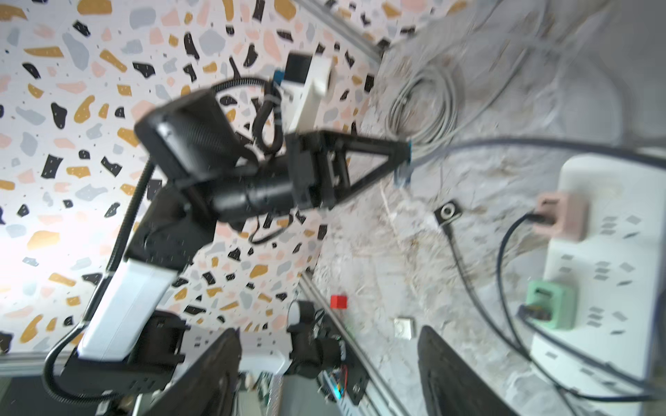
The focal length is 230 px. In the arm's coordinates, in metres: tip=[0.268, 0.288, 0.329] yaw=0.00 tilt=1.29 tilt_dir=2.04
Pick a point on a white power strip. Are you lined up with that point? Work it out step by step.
White power strip: pixel (604, 279)
Going straight down, the gripper lands at: (577, 357)
Gap right in the picture ~ 0.046 m
Gap up in the picture ~ 0.059 m
Picture right, in the arm's axes = (cos(yaw), sin(yaw)) = (cos(0.00), sin(0.00)) = (1.000, 0.000)
Picture up, in the arm's axes = (-sin(yaw), cos(yaw)) = (0.000, 1.000)
Move = gap right * picture right + gap up * picture up = 0.046 * (1.000, 0.000) + 0.059 * (0.000, 1.000) = (0.046, 0.059) m
New position = tip + move = (0.268, 0.288) + (0.046, 0.059) = (0.314, 0.347) m
Length of the move = sqrt(0.046**2 + 0.059**2) = 0.075 m
Lined up (within 0.02 m)? 0.075 >= 0.02, so no
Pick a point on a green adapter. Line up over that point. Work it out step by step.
Green adapter: pixel (551, 298)
Going straight down, the gripper lands at: (577, 357)
Gap right in the picture ~ 0.012 m (measured parallel to the ground, though from here the point appears left of the landing spot)
Gap up in the picture ~ 0.044 m
Picture right, in the arm's axes = (cos(yaw), sin(yaw)) = (cos(0.00), sin(0.00)) = (1.000, 0.000)
Picture up, in the arm's axes = (-sin(yaw), cos(yaw)) = (0.000, 1.000)
Move = gap right * picture right + gap up * picture up = 0.012 * (1.000, 0.000) + 0.044 * (0.000, 1.000) = (0.012, 0.044) m
New position = tip + move = (0.268, 0.288) + (0.012, 0.044) = (0.280, 0.332) m
Length of the move = sqrt(0.012**2 + 0.044**2) = 0.046 m
Already lined up (within 0.02 m)? 0.046 >= 0.02, so no
